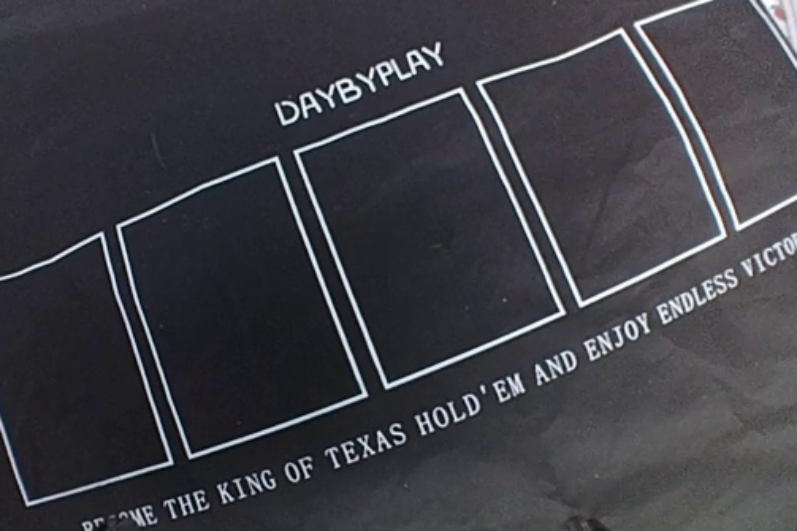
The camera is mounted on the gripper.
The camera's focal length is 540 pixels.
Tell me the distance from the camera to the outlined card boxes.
~192 mm
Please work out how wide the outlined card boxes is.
~70 mm
